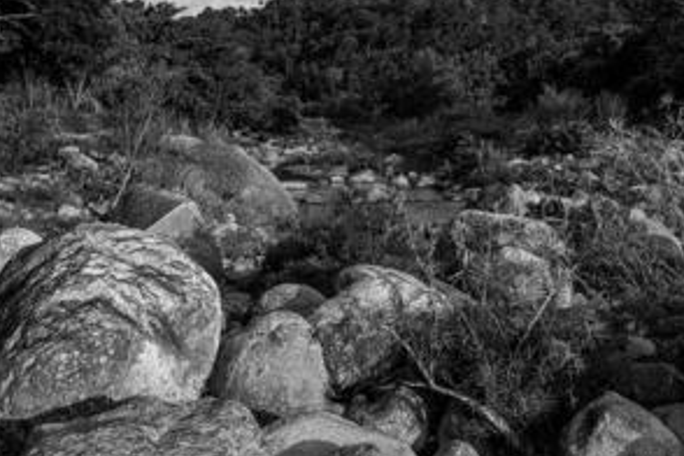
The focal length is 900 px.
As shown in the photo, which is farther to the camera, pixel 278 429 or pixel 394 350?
pixel 394 350

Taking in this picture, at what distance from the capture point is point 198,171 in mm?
13387

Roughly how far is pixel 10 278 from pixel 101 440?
1.99 metres

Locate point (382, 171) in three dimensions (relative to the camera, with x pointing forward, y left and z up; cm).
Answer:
(2411, -110, 153)

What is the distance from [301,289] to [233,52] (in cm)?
3144

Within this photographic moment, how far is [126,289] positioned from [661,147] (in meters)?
4.88

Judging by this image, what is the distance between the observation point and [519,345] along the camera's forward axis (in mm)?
5720

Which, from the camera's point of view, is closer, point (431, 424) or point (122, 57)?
point (431, 424)

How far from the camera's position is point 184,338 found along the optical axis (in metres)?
5.68

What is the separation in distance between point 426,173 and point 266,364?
18.9m

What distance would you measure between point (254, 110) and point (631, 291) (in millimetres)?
31009

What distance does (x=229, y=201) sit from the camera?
42.6 ft

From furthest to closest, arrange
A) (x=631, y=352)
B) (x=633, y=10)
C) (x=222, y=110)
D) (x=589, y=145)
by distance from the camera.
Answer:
(x=633, y=10) > (x=222, y=110) > (x=589, y=145) > (x=631, y=352)

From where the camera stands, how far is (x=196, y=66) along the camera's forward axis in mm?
35898

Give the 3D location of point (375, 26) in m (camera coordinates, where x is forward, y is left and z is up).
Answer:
(70.27, -2.67, 15.81)

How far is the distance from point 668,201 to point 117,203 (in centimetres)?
682

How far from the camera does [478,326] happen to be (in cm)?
590

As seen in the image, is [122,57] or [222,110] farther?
[222,110]

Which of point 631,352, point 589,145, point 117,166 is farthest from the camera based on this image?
point 589,145

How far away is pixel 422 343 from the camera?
19.7ft

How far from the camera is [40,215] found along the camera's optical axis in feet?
42.4

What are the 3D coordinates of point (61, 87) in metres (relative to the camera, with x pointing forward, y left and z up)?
(28.63, 8.61, 4.38)

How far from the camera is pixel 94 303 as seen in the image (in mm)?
5362
